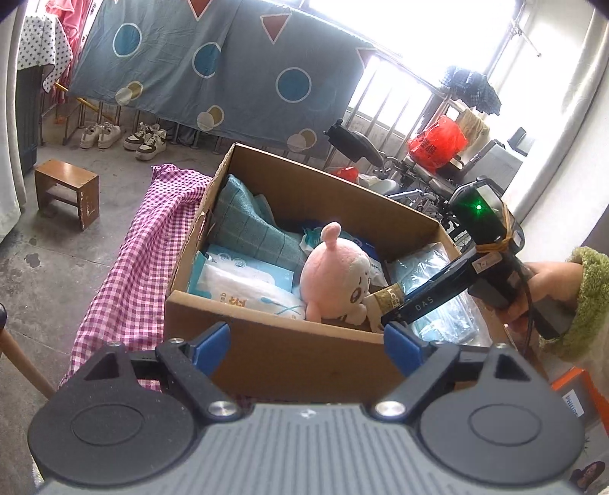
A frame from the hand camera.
Query: Determine whether the spot at x=493, y=109 is positioned at a distance of less than 69 centimeters from the camera.
Result: no
Query: Determine whether the spot at x=306, y=42 is positioned at a distance of less than 57 centimeters from the camera.
Result: no
Query: Determine whether the spot at x=159, y=128 is positioned at a distance of less than 300 centimeters from the camera.
Result: yes
